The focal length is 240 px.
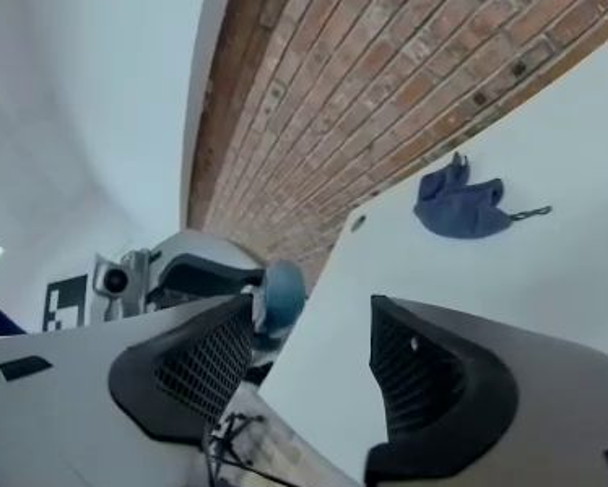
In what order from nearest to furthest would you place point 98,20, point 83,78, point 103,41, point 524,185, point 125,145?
point 524,185
point 98,20
point 103,41
point 83,78
point 125,145

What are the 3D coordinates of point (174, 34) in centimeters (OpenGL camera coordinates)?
(-35.3, 53.2, -44.8)

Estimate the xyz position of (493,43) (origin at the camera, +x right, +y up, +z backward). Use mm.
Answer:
(375, 359, -295)

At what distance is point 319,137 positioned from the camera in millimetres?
700

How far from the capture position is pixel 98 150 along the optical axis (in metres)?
1.590

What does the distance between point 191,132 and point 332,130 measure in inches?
22.77

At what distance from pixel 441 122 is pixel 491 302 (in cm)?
44.6

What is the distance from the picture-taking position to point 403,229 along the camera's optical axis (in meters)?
0.482

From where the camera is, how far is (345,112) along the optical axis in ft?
1.931

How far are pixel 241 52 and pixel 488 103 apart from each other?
2.196 feet

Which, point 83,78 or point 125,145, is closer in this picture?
point 83,78

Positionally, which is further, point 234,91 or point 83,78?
point 83,78

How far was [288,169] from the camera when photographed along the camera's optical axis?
2.937 ft

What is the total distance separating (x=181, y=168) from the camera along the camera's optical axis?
103.8 centimetres

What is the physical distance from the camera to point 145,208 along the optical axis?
2.129 metres

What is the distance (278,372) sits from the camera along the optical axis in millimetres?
574

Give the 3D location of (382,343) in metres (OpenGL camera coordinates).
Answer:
(0.032, -0.042, -0.099)

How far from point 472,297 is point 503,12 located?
498 mm

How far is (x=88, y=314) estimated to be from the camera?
0.486 feet

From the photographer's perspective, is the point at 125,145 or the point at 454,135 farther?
the point at 125,145

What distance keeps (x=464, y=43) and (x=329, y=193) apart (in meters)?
0.648

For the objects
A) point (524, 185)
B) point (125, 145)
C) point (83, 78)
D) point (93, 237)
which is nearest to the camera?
point (524, 185)

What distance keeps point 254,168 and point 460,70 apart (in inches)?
32.60
